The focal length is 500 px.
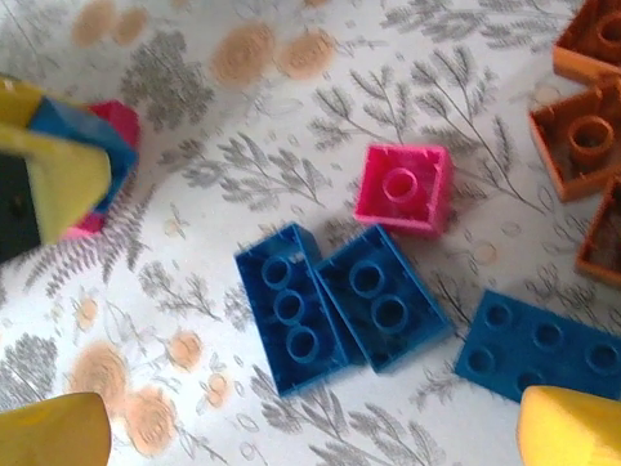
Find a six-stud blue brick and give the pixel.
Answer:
(543, 348)

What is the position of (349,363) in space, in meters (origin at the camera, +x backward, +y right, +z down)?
(-0.183, 0.014, 0.047)

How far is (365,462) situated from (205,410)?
0.257ft

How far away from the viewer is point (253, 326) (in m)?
0.231

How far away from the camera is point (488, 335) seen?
0.555 feet

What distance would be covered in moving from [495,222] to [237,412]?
0.136m

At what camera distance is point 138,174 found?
0.290m

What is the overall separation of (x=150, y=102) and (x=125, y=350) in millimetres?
147

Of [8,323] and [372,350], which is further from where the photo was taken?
[8,323]

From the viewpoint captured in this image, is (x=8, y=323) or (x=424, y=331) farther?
(x=8, y=323)

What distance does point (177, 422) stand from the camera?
235 mm

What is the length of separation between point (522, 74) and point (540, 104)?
0.017 metres

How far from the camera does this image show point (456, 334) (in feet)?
0.630

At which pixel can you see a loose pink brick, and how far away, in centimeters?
(402, 188), 20.1 centimeters

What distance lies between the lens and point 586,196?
0.181 meters

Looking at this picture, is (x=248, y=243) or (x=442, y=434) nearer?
(x=442, y=434)

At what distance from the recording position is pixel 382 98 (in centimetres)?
23.4

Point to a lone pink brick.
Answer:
(112, 120)

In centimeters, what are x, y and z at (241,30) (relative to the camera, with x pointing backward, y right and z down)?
(-28.6, -4.0, -11.7)

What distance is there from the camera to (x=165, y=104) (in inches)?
11.68
